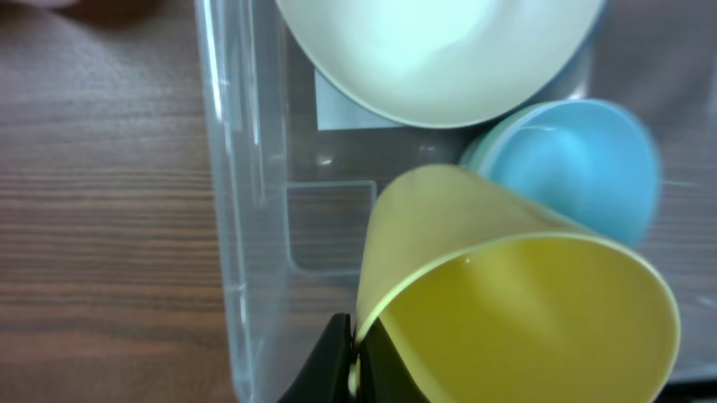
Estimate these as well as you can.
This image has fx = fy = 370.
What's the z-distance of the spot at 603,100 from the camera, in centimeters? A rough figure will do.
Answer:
29 cm
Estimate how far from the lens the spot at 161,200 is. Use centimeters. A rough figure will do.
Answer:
27 cm
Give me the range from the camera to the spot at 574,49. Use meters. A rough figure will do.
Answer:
0.22 m
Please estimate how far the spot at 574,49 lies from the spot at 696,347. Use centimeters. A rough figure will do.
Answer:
35 cm
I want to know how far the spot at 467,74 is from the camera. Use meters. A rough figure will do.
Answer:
0.24 m
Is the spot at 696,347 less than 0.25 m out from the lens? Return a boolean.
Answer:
false
